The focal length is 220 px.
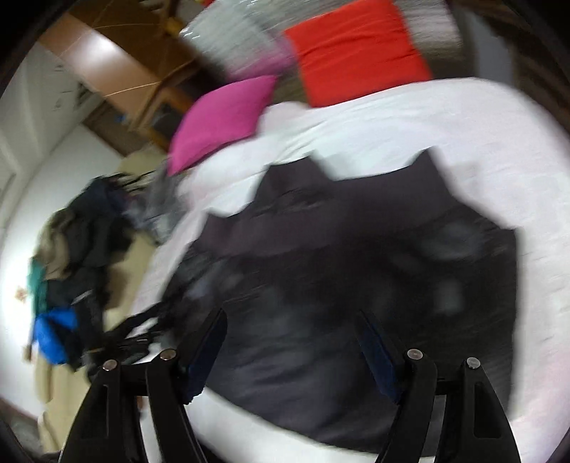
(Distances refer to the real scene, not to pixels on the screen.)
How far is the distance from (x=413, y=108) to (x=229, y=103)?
0.500 m

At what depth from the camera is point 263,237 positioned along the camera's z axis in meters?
0.292

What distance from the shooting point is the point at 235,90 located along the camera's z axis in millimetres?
556

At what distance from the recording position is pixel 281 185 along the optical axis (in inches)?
13.02

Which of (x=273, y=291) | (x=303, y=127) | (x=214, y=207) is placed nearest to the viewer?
(x=273, y=291)

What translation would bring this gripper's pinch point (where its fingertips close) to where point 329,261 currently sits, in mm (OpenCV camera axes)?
(39, -25, 88)

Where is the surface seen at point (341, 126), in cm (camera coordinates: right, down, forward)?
(11.1, -26.6, 40.6)

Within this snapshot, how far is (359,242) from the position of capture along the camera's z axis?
0.684ft

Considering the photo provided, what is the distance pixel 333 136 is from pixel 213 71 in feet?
2.511

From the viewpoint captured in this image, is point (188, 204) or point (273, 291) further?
point (188, 204)

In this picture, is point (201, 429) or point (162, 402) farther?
point (201, 429)

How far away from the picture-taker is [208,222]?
16.18 inches

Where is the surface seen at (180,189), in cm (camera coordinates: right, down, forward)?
(-40.6, -22.8, 72.8)

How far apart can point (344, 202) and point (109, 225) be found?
80.2 cm

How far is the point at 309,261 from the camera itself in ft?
0.759

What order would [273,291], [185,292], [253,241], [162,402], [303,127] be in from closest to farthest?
[162,402] < [273,291] < [253,241] < [185,292] < [303,127]

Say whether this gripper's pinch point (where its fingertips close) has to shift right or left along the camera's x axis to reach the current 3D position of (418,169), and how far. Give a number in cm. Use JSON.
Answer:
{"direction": "right", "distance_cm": 13.4}

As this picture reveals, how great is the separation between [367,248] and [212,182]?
0.599 metres

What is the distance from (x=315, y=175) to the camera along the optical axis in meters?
0.308

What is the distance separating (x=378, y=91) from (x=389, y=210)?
0.475 meters

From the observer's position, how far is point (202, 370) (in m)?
0.075

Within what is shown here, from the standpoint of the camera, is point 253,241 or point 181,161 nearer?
point 253,241

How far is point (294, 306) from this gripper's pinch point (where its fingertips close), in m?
0.080

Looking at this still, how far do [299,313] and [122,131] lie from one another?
15.638ft

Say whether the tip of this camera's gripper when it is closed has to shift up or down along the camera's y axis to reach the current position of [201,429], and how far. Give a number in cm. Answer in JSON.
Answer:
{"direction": "down", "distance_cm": 25.6}

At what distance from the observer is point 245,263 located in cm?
28.4

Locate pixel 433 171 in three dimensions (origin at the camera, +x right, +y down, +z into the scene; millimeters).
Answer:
(144, -79, 174)
